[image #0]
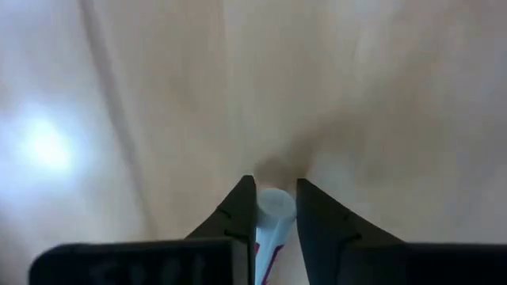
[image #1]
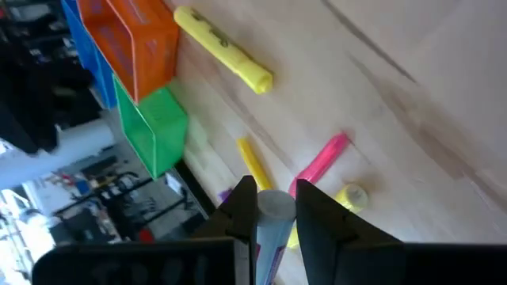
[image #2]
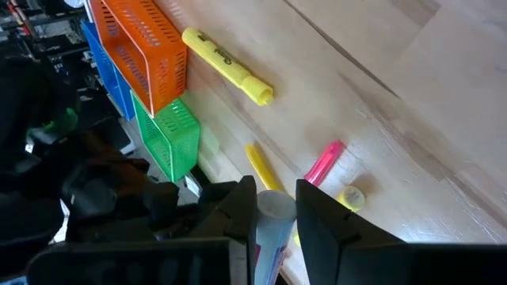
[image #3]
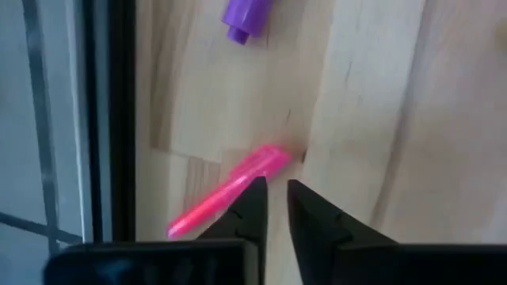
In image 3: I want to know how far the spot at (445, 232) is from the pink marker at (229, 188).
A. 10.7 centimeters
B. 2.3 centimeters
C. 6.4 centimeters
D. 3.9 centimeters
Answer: A
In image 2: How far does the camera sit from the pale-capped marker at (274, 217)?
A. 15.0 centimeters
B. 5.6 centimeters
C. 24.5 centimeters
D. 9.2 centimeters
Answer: D
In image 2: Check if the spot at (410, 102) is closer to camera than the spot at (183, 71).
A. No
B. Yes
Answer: B
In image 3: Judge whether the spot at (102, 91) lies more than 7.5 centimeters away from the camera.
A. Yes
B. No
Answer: A
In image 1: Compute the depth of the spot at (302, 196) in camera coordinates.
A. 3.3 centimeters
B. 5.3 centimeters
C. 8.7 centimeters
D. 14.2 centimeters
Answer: C
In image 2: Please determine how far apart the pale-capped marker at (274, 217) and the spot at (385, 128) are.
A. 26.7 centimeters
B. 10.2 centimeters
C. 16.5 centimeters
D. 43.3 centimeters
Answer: B
